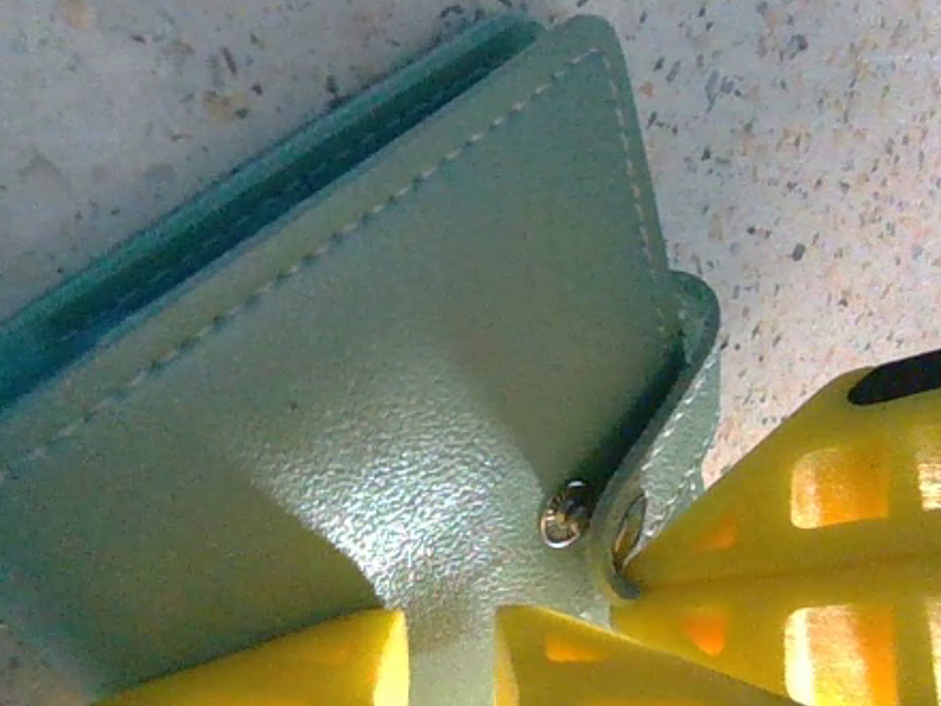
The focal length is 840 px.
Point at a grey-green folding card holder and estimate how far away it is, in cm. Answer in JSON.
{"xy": [317, 401], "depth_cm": 7.3}
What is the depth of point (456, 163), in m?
0.074
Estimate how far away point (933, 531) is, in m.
0.081
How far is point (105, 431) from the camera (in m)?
0.062
